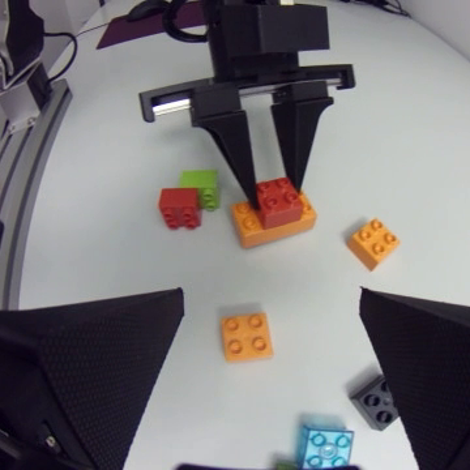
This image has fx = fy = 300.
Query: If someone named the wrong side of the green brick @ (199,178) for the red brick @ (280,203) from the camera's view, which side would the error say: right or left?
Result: left
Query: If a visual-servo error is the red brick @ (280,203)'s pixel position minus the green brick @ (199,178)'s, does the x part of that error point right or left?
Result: right
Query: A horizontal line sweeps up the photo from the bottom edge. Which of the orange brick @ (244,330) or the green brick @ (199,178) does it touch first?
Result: the orange brick
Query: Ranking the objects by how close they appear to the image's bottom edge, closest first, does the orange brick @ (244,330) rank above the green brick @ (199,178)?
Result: yes
